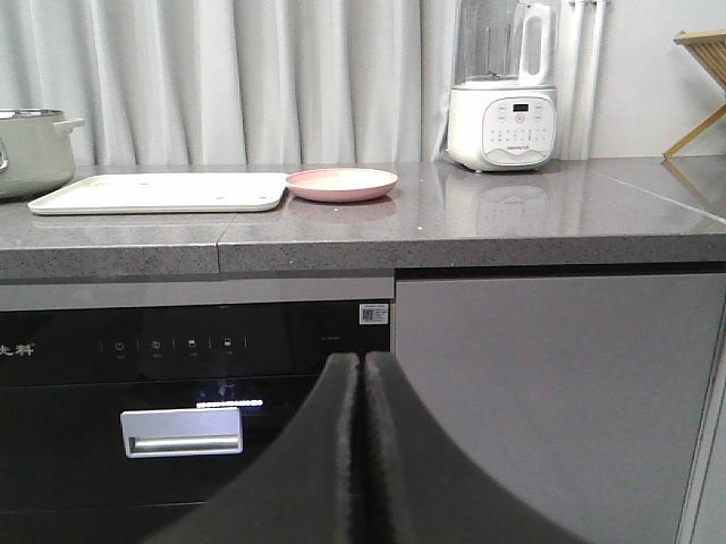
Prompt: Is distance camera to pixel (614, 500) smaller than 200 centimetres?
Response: Yes

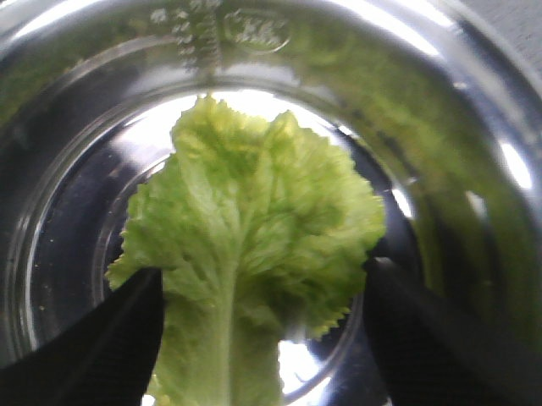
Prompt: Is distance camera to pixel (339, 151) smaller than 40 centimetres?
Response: Yes

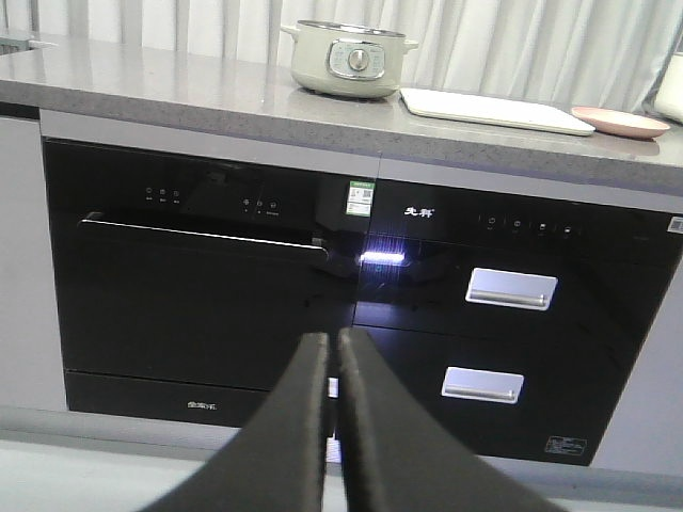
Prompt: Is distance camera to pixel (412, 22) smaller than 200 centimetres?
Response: Yes

